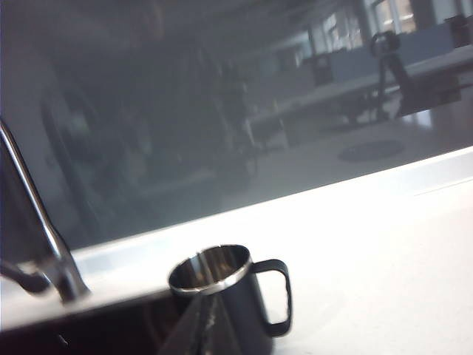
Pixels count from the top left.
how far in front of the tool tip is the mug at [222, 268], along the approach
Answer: 7.5 in
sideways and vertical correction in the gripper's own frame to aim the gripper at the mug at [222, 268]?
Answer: left 0.6 in, down 7.4 in
